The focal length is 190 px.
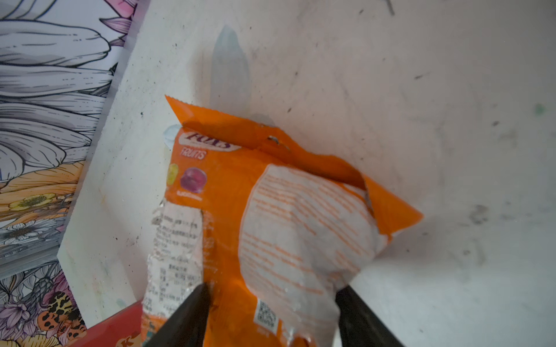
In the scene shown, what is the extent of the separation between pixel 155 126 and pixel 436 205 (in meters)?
0.206

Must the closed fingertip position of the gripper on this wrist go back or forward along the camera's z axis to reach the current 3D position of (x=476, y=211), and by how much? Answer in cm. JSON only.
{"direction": "back", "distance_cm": 1.9}

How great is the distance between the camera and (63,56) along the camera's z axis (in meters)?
0.187

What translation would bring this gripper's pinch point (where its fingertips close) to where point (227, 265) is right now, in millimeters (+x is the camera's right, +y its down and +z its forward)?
(-18, -18, -13)

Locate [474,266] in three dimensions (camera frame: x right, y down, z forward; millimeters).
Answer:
(82, 31, 79)

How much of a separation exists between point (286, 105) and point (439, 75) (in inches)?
2.55

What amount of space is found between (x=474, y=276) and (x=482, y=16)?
3.54 inches

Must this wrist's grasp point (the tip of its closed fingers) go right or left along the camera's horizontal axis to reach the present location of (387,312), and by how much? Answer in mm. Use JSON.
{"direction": "right", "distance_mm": 61}

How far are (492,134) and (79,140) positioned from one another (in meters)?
0.427

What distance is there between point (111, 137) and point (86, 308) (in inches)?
21.53

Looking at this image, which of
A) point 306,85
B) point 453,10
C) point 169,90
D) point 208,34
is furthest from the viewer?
point 169,90

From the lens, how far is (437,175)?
0.079 metres

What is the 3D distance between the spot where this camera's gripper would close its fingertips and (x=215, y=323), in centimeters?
2.7

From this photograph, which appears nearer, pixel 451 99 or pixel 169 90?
pixel 451 99

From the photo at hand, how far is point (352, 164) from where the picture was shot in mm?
95

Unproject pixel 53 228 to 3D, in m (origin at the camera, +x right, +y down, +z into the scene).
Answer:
(-0.582, 0.110, 0.514)

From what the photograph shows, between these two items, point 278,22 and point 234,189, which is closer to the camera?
point 234,189

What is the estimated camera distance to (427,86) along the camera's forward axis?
0.247 ft

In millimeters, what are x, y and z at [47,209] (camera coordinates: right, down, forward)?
(-479, 49, 412)

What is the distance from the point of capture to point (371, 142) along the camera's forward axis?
8.9 centimetres

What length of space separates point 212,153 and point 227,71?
0.202ft

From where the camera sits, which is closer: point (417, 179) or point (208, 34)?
point (417, 179)

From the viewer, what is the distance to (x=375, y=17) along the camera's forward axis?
7.9 cm

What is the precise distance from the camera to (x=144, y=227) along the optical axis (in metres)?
0.230

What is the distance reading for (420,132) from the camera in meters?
0.079

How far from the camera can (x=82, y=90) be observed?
0.741ft

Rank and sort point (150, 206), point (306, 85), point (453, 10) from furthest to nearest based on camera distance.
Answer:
point (150, 206)
point (306, 85)
point (453, 10)
